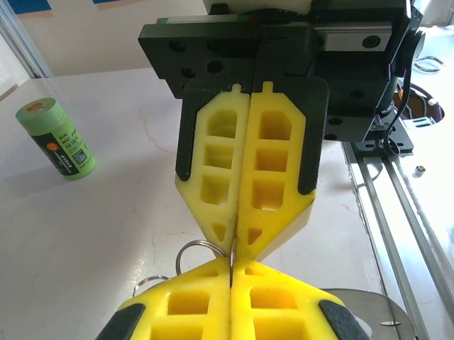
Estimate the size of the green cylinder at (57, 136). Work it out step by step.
Physical size ≈ 11.4 cm
Endpoints: (31, 103), (87, 174)
Size in pixels = √((87 - 31)² + (174 - 103)²) = 90 px
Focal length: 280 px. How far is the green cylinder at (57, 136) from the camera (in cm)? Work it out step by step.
Depth = focal length × physical size / size in pixels = 280 × 11.4 / 90 = 35.5 cm
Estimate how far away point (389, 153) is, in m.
0.342
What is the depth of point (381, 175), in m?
0.328
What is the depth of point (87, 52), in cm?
72.3
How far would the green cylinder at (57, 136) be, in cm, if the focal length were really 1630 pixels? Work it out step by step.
Depth = focal length × physical size / size in pixels = 1630 × 11.4 / 90 = 206.5 cm
